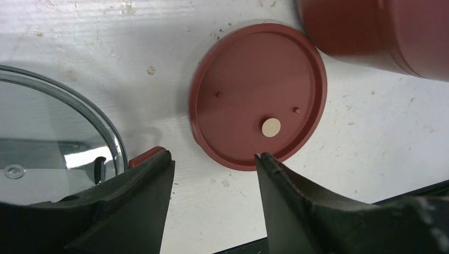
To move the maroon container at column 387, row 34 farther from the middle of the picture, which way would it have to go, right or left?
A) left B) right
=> B
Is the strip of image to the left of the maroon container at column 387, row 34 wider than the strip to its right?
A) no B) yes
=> B
